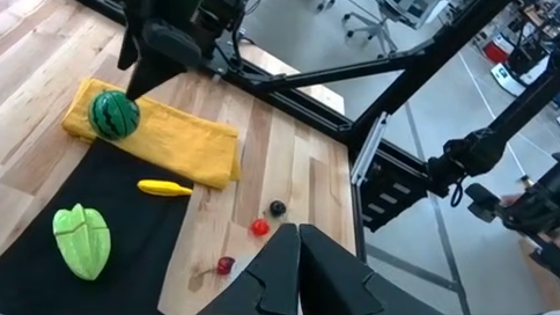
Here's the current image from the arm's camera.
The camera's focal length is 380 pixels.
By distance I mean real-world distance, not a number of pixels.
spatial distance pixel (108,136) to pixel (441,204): 2648 mm
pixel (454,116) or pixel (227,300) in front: pixel (227,300)
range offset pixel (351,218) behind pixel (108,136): 199 mm
